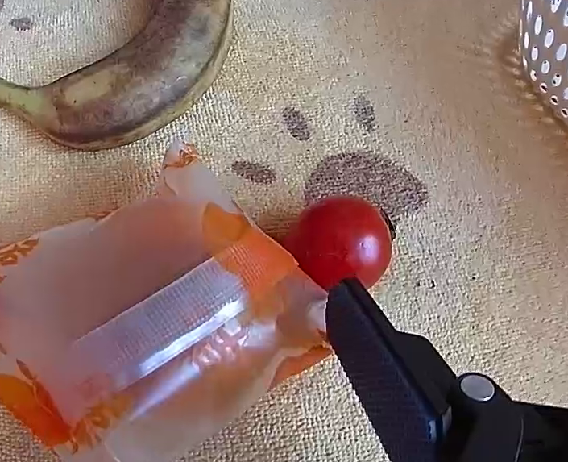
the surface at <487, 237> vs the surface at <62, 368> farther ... surface at <487, 237>
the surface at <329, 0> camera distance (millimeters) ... 199
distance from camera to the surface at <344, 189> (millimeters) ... 165
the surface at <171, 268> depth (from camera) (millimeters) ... 107
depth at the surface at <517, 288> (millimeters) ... 159
